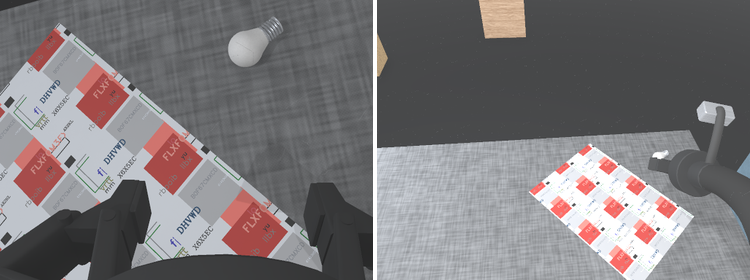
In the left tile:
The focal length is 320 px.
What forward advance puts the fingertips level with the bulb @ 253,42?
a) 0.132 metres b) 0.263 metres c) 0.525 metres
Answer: a
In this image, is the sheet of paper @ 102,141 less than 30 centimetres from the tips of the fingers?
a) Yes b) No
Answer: a
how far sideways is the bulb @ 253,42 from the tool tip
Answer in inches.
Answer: 0.7 inches right
